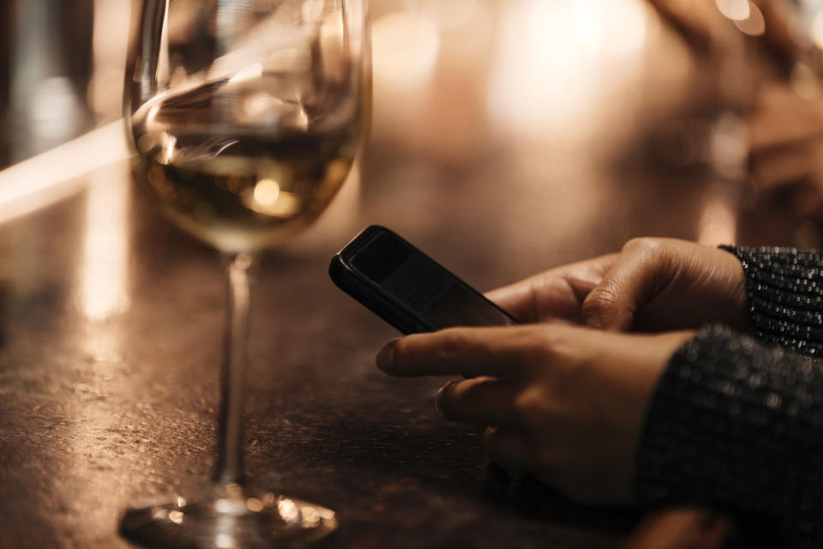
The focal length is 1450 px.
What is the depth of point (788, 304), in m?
0.808
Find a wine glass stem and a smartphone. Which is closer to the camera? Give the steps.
Wine glass stem: at (233, 371), depth: about 51.3 cm
Smartphone: at (409, 285), depth: about 65.7 cm
Compare the depths: 51.3 < 65.7
Answer: wine glass stem
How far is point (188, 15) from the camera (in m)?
0.512
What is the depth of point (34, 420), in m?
0.624
